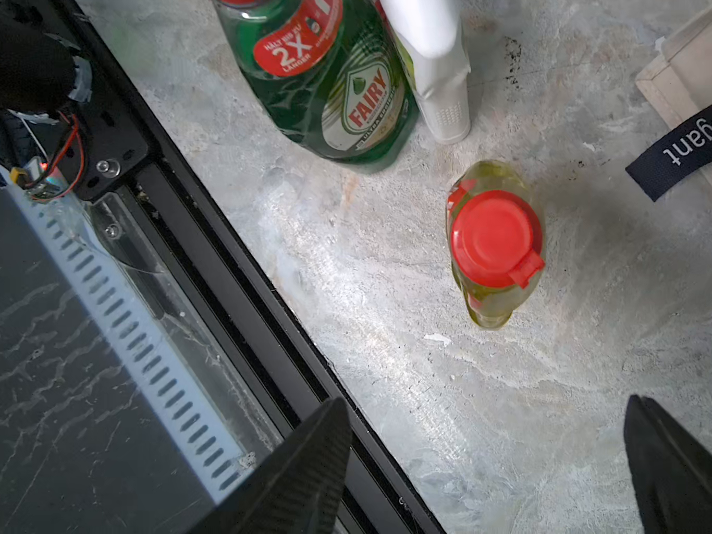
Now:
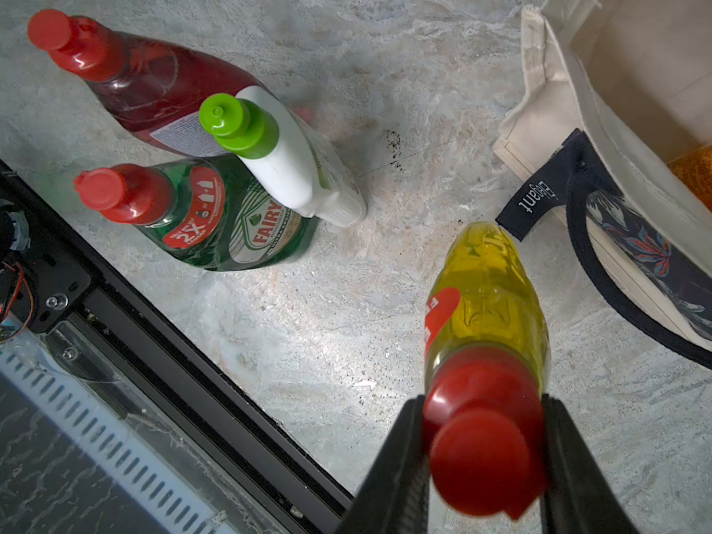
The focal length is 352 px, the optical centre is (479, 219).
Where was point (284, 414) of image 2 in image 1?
[337, 354]
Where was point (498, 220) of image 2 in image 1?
[629, 169]
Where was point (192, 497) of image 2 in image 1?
[219, 428]
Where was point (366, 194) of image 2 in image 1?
[472, 109]
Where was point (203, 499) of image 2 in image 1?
[231, 434]
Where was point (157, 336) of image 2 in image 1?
[209, 233]
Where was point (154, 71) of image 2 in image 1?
out of view
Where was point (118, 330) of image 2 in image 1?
[168, 216]
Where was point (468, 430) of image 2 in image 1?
moved
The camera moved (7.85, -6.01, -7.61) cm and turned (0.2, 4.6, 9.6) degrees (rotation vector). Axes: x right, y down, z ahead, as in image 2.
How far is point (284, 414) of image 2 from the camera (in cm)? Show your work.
Match in image 1: (337, 354)
Lens distortion: small, but non-square pixels can throw off triangulation
Depth ≈ 36.6 cm
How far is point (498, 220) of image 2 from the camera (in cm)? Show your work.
Match in image 1: (629, 169)
Lens distortion: small
Corrected for the turn = (629, 169) rotated by (-0.2, -4.6, -9.6) degrees = (587, 150)
Disparity in x = 587 - 498 = 89 px
Pixels from centre = 587 - 479 = 108 px
Depth = (focal length · move right - pixels from centre · move ahead) / disparity = (352 · 7.85 - 108 · (-7.61)) / 89 = (2763.2 - (-821.88)) / 89 = 3585.08 / 89 = 40.3 cm
